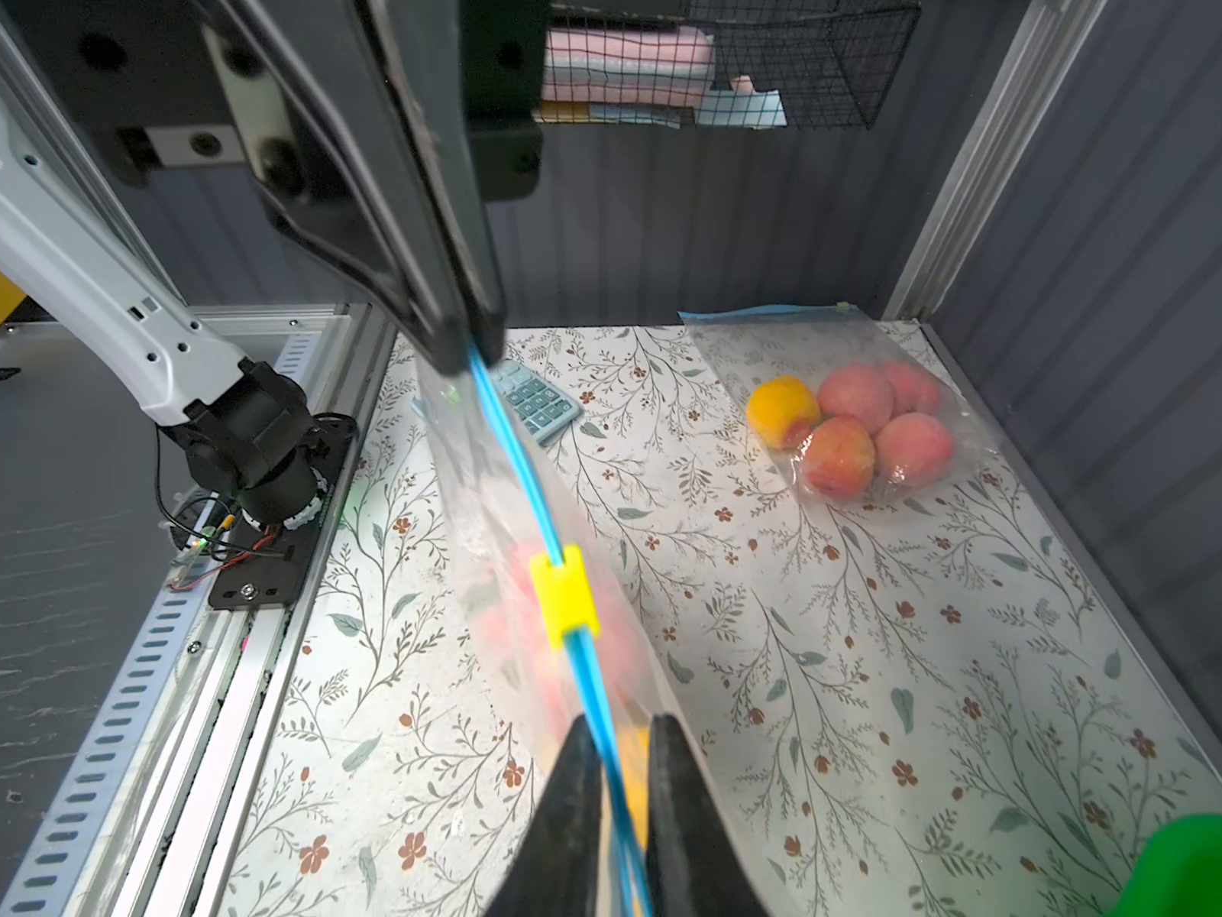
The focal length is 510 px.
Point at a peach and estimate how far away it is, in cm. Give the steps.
Pixel: (853, 390)
Endpoints: (825, 379), (891, 410)
Apparent size = √((891 − 825)² + (410 − 379)²) = 73 px
Real size ≈ 6.9 cm
Distance from the camera = focal length × real size ÷ apparent size = 510 × 6.9 ÷ 73 = 48.2 cm
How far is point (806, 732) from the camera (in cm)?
39.3
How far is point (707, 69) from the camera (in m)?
0.396
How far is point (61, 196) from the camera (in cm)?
31.1
